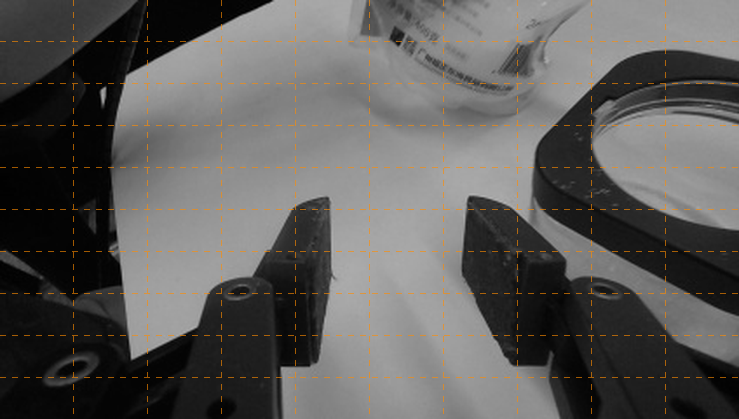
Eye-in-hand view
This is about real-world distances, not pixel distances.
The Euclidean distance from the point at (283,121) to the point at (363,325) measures 184 millimeters.
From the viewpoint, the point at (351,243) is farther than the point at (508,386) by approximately 63 millimeters.
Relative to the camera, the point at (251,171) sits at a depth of 275 millimeters.
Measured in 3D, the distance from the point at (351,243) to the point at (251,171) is 106 millimeters.
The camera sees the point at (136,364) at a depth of 62 millimeters.
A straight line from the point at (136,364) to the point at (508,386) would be 139 millimeters long.
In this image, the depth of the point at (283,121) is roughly 301 millimeters.
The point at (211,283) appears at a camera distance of 225 millimeters.
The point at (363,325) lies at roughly 185 millimeters from the camera.
